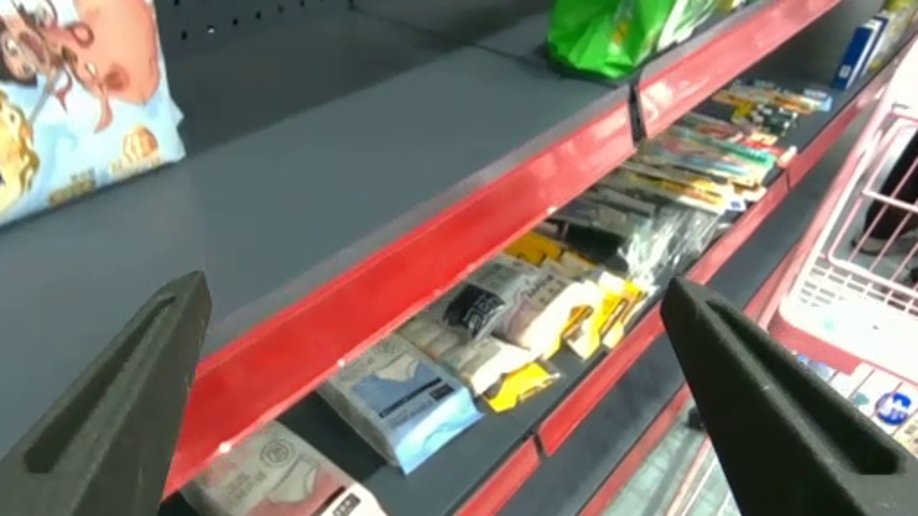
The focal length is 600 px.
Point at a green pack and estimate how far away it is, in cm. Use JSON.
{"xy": [614, 24], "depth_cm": 41.9}
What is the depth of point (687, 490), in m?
1.126
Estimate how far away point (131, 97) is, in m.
0.301
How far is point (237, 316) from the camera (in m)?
0.251
